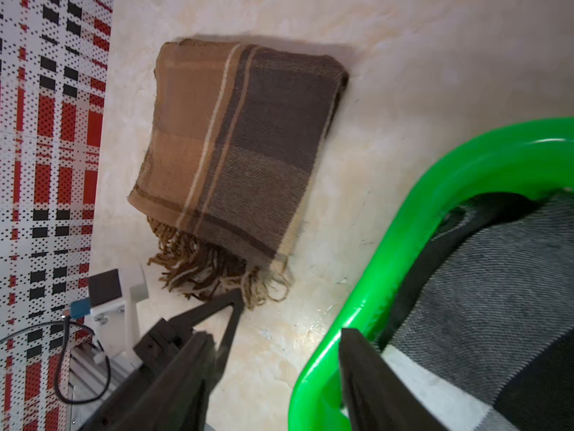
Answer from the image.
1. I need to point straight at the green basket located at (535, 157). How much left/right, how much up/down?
Right 134 millimeters / up 57 millimeters.
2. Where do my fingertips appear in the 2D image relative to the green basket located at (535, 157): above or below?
Below.
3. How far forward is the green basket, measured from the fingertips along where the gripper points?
Approx. 61 millimeters.
